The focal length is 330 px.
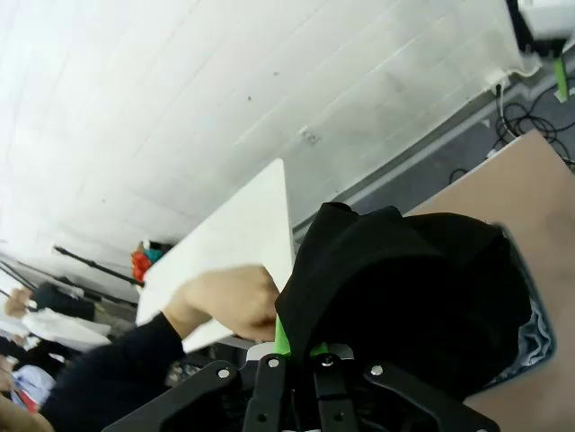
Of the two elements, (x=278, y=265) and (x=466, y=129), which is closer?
(x=278, y=265)

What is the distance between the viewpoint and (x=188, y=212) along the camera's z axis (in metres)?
2.07

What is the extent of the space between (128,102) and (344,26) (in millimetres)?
1076

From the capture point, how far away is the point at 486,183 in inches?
22.03

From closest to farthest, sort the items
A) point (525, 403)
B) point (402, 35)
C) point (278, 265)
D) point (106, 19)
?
point (525, 403)
point (278, 265)
point (106, 19)
point (402, 35)

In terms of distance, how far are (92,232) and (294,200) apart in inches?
59.78

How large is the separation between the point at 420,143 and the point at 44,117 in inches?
84.01

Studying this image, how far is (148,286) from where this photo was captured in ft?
5.50

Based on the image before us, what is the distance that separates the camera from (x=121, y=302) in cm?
232.5

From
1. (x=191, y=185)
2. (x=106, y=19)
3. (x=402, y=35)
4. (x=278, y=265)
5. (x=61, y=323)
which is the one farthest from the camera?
(x=61, y=323)

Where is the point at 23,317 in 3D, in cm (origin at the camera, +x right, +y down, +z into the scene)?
(-223.9, 87.4, 201.5)

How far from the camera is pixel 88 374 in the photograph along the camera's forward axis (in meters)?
0.46

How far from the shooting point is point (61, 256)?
2.37 m

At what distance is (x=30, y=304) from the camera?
214.7 cm

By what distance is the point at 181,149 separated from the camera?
5.516ft

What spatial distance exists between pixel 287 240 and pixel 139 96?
3.461 feet

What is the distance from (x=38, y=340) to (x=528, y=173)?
2906 millimetres

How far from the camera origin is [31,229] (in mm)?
2067

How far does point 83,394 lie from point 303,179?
166.5cm

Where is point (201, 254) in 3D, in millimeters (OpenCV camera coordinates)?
(-358, 167, 1337)

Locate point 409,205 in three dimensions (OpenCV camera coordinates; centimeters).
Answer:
(67.7, -4.9, 171.5)

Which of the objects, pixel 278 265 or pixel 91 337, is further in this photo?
pixel 91 337
